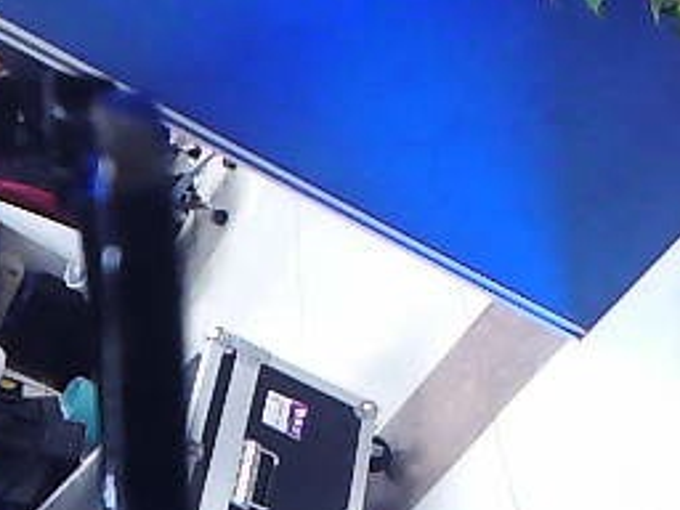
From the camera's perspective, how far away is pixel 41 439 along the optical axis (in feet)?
11.586

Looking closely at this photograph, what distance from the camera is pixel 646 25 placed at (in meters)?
0.582

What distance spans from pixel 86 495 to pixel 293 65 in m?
2.276

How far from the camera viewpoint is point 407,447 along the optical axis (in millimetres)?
2606

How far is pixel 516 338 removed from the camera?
2.394 m

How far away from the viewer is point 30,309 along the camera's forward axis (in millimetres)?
4888

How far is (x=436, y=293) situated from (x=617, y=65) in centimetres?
224.7

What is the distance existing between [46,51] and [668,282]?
334 millimetres

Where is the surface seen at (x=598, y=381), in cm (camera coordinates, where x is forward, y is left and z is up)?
(65.3, -13.7, -6.7)

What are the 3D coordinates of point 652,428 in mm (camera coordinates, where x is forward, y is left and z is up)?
(597, -150, -85)

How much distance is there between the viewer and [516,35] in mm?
582

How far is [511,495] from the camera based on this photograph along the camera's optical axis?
2145 mm

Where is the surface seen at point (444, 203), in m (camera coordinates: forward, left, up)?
(0.632, -0.054, 0.026)

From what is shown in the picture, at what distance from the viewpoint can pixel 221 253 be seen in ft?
16.086

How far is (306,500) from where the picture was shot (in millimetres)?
2331
